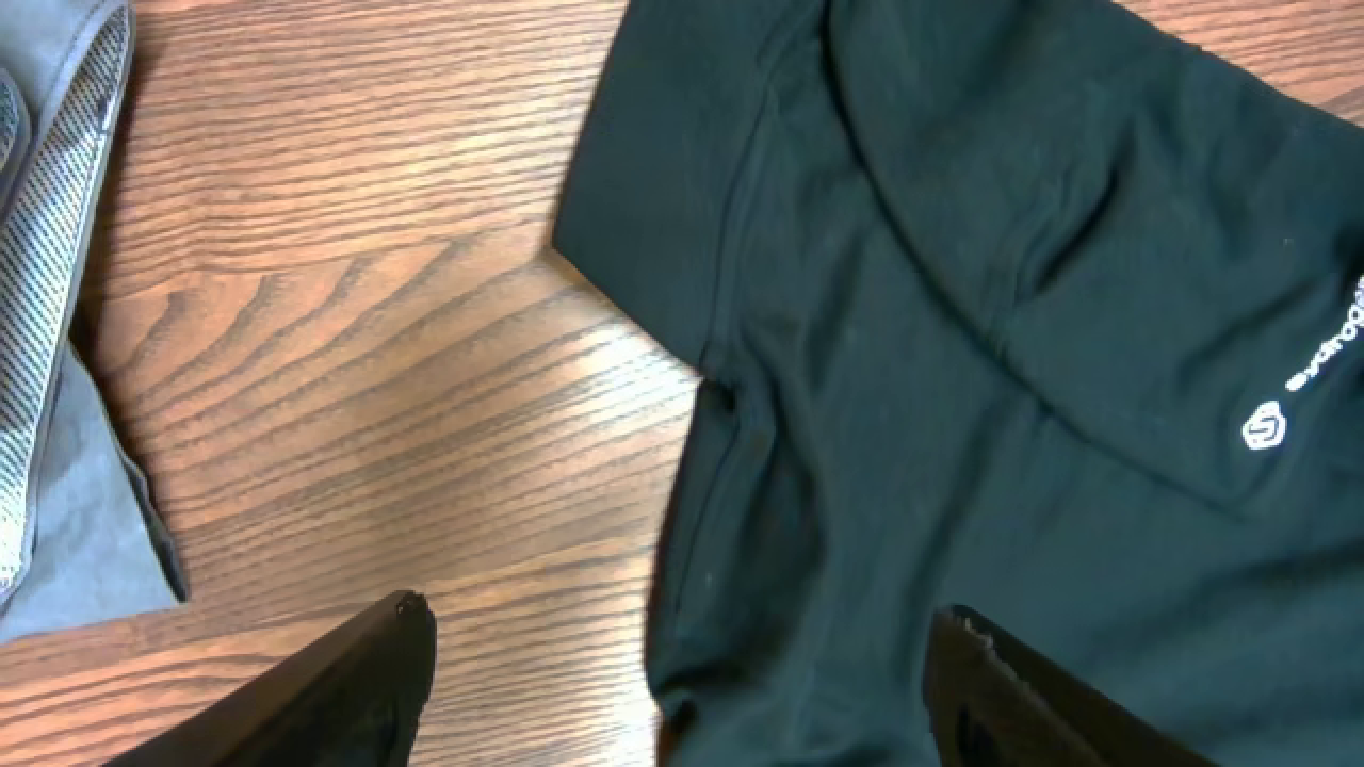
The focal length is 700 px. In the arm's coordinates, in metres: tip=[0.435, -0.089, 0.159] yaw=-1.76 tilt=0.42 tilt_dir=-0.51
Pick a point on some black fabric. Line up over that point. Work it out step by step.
Black fabric: pixel (977, 226)
Spot straight below the gripper: (621, 448)
Gap right in the picture: about 0.138 m
Gap up in the picture: about 0.087 m
Picture right, in the arm's axes = (cos(yaw), sin(yaw)) = (cos(-1.76), sin(-1.76)) = (-0.188, -0.982)
Picture up, in the arm's axes = (-sin(yaw), cos(yaw)) = (0.982, -0.188)
Move = gap right * picture right + gap up * picture up = 0.138 * (-0.188, -0.982) + 0.087 * (0.982, -0.188) = (0.059, -0.152) m
Goal = tip + move = (0.435, -0.089) + (0.059, -0.152) = (0.494, -0.241) m
Distance to move = sqrt(0.059^2 + (-0.152)^2) = 0.163 m
Already lined up (within 0.02 m)? 0.163 >= 0.02, so no
